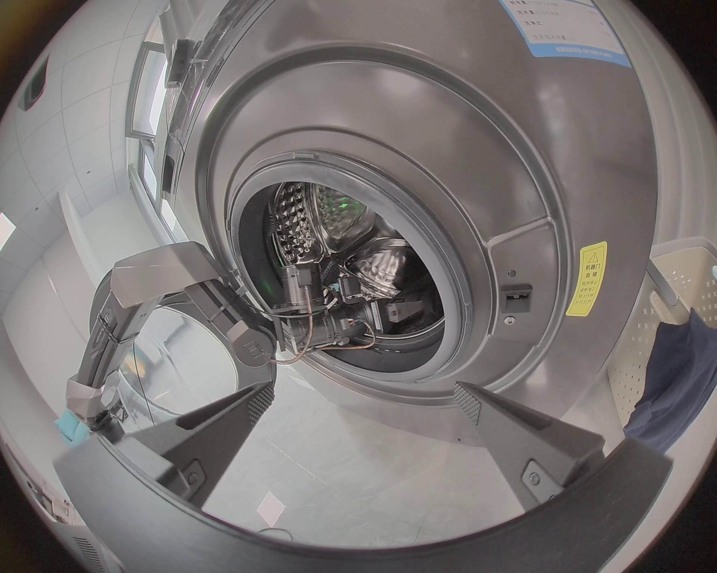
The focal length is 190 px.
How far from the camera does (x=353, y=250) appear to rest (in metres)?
0.539

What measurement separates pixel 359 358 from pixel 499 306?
0.252 meters

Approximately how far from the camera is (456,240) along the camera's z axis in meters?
0.111

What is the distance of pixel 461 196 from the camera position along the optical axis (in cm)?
9.5

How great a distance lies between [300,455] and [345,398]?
27.9cm

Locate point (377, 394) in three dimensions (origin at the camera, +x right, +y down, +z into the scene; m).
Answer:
(0.034, 0.202, 0.333)

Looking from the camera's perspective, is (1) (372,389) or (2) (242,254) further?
(1) (372,389)

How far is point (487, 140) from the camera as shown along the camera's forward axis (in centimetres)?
6.8

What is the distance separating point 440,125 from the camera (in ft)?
0.245

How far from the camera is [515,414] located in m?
0.055

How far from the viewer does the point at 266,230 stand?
0.271 m

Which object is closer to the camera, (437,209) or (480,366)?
(437,209)

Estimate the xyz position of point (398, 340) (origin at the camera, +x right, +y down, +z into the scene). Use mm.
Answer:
(67, 92, 321)

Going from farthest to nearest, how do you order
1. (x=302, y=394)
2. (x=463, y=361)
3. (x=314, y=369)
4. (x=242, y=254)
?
(x=302, y=394) > (x=314, y=369) > (x=242, y=254) > (x=463, y=361)

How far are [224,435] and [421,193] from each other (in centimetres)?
15.1

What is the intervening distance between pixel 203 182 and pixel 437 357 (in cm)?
34.8

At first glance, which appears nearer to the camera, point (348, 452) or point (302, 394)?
point (348, 452)

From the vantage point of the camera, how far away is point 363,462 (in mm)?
408

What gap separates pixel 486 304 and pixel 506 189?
0.266 ft

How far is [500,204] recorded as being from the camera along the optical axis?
0.086 m

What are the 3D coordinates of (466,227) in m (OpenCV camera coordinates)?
(0.064, -0.035, 0.104)

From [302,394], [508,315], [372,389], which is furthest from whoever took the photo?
[302,394]
